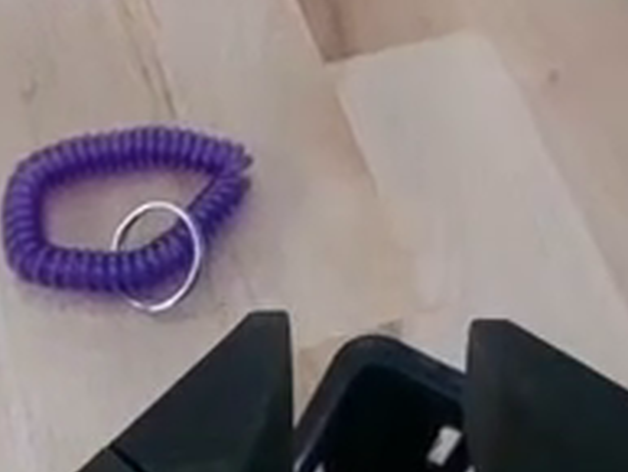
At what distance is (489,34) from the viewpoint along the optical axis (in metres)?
0.27

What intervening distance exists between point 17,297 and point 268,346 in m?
0.15

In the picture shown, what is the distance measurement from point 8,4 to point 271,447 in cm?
21.5

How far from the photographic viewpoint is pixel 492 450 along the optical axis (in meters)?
0.10

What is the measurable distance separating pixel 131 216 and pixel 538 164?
0.10 metres

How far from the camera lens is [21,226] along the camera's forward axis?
233mm

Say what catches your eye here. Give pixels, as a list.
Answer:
- purple coil band (125, 213)

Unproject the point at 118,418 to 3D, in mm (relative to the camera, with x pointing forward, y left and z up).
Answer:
(219, 41, -38)

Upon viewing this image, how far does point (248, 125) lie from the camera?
0.836 feet

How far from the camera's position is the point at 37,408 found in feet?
0.72

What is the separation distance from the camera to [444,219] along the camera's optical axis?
24.7 centimetres

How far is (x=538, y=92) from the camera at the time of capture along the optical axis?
0.873 feet

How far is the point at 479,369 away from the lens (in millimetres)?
101

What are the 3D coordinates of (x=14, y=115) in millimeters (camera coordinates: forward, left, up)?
(251, 72, 29)
